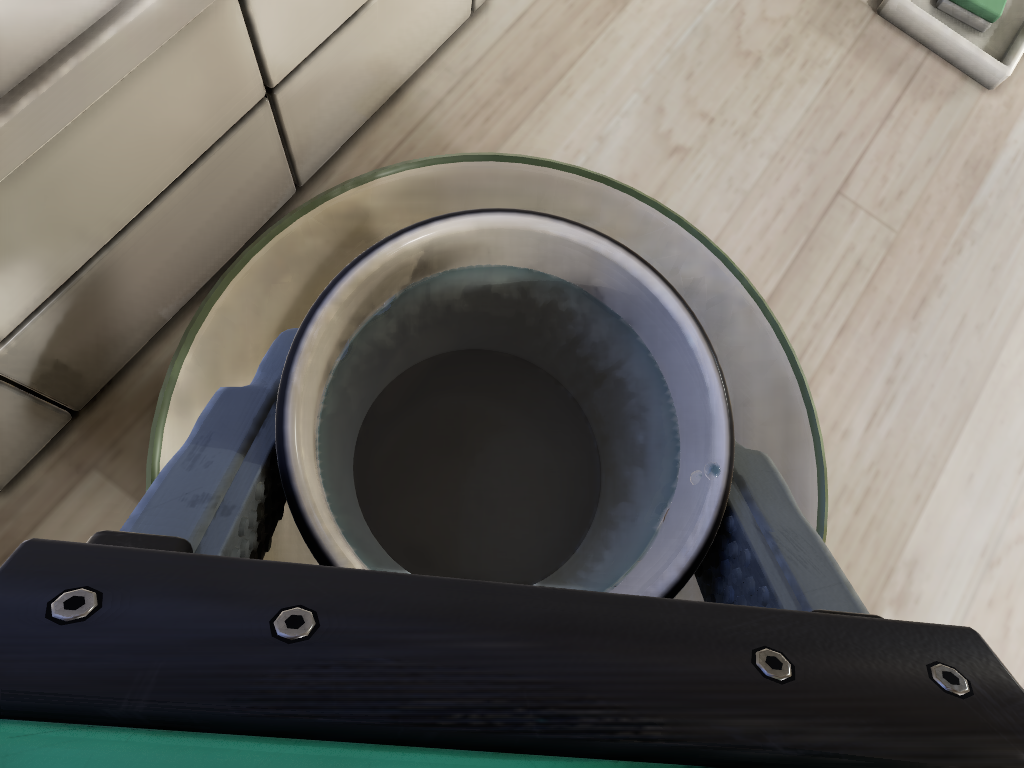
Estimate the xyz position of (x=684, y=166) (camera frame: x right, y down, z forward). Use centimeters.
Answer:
(9.8, -12.4, 39.2)

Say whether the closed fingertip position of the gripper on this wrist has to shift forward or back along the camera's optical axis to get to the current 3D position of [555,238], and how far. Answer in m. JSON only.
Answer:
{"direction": "back", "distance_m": 0.035}

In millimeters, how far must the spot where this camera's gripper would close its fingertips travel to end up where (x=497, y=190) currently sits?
135

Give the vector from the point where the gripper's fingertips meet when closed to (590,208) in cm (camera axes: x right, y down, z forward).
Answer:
(3.6, -7.2, 11.2)

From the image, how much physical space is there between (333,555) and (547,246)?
69mm

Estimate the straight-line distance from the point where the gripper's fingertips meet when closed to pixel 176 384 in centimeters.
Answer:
12.0

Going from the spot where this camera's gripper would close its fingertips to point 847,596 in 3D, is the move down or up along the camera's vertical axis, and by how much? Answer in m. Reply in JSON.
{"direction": "down", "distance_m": 0.031}

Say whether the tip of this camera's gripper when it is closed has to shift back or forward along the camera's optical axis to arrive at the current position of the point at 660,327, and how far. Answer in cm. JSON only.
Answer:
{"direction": "back", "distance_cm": 3.1}

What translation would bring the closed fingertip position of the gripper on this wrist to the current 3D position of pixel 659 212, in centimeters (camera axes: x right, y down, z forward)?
(6.1, -6.8, 10.1)

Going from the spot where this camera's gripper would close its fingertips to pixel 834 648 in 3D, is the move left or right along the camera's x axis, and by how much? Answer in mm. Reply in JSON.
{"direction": "right", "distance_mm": 40}

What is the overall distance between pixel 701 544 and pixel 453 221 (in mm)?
71

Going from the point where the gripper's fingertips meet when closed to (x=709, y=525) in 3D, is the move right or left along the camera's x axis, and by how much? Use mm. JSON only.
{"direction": "right", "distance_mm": 38}

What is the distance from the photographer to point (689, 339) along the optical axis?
0.416 feet

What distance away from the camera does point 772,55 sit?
42.3 centimetres

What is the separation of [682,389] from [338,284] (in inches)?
2.67

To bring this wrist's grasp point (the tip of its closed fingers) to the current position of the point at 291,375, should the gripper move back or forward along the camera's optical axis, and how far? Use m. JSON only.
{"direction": "back", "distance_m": 0.051}

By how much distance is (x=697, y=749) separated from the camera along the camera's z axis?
0.208 feet

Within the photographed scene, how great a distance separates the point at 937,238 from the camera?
0.403 meters

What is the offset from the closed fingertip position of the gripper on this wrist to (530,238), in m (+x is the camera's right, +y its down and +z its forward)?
(0.008, -0.029, -0.033)

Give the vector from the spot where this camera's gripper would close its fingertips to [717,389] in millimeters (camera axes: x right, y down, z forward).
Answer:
(41, -1, -41)
